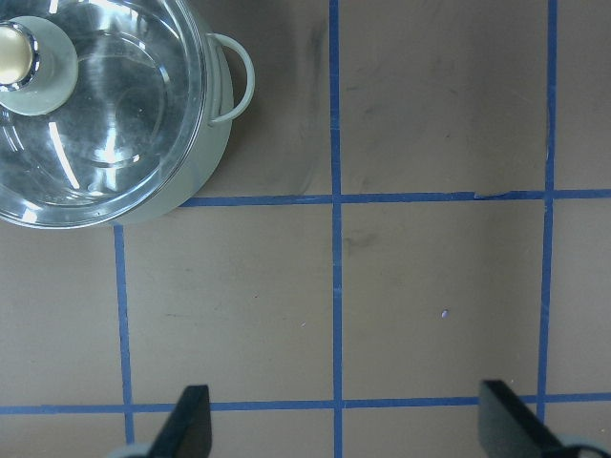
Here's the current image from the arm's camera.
> I want the one farther from the camera, pixel <481, 85> or pixel <59, 206>.
pixel <481, 85>
> Give the depth of pixel <385, 135> relative to the camera. Measure in mm.
483
> Assess if pixel <173, 121> is at a larger distance from the camera than pixel <550, 248>. Write 1 for yes and 0 for no.
0
> what is distance of pixel <53, 380> to the camera
Measure in mm.
511
> how far away is pixel <271, 184> from the camera in this shot
Measure in mm.
488
> For the log: distance between pixel <481, 85> and pixel <59, 206>? Measure in mm.
425
